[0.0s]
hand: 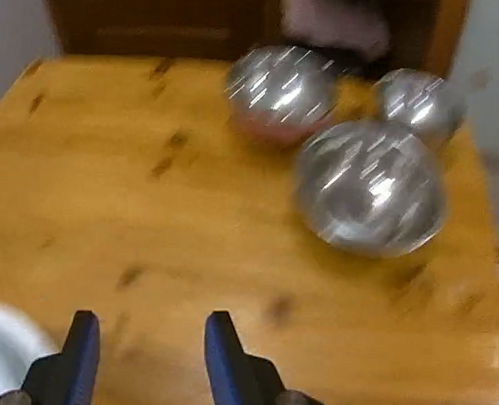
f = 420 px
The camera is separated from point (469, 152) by 486 mm.
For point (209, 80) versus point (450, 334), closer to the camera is point (450, 334).
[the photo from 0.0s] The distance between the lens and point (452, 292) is 368 mm.
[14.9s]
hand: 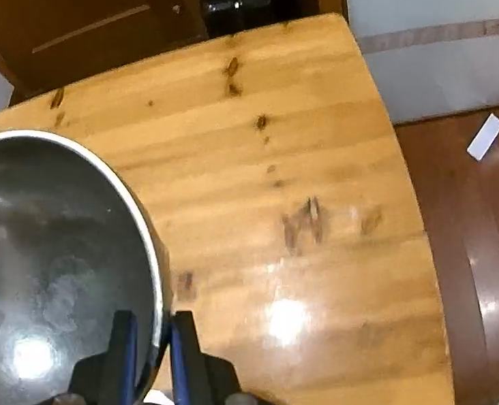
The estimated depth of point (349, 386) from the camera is 329 mm.
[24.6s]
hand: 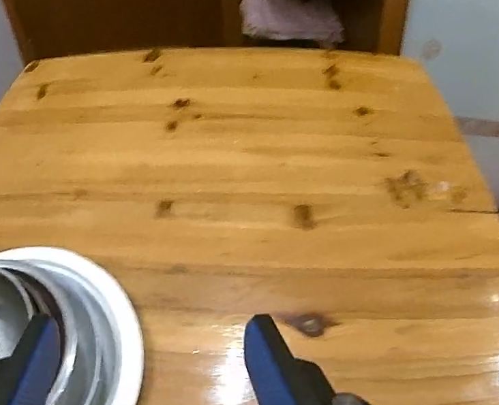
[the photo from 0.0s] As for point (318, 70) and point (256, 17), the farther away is point (256, 17).
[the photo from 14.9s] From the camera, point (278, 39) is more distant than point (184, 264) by 120 mm.
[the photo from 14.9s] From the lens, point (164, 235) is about 433 mm away.
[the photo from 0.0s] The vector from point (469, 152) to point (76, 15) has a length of 1535 mm.
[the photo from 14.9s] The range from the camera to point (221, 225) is 425 mm.
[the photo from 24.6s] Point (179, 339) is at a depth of 321 mm.
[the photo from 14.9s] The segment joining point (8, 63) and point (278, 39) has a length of 1498 mm.
